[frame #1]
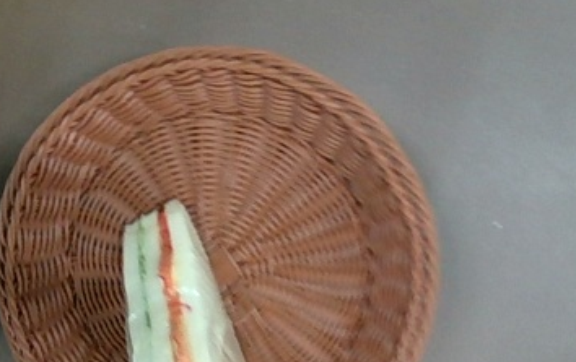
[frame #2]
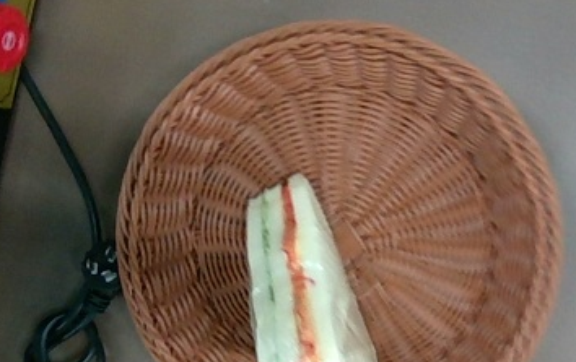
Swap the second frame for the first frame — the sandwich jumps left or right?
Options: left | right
left
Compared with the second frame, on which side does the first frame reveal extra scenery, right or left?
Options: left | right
right
